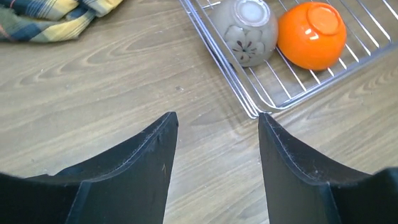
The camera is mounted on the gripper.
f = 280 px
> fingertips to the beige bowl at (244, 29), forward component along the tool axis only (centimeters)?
21.3 cm along the approach axis.
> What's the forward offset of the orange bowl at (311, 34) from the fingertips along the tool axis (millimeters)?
Around 234 mm forward.
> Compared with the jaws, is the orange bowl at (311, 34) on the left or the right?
From what I can see, right.
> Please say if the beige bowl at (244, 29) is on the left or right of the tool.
Right, as far as I can tell.
